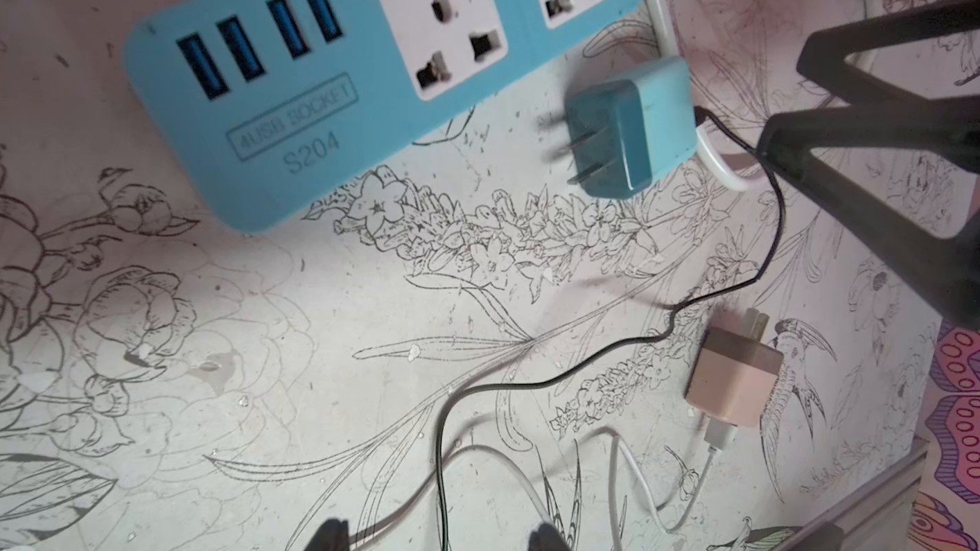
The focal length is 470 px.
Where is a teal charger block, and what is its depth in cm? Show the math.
Pixel: (627, 118)
Edge pixels: (572, 142), (693, 119)
Apparent span = sqrt((693 - 572)**2 + (142 - 119)**2) = 123 px
Real span ~ 5.0 cm
Depth = focal length * real span / apparent span = 470 * 5.0 / 123 = 19.1 cm
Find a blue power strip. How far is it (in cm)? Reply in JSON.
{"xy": [281, 86], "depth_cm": 11.2}
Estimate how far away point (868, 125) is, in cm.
14.1
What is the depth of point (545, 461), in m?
0.228
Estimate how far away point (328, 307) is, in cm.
16.0
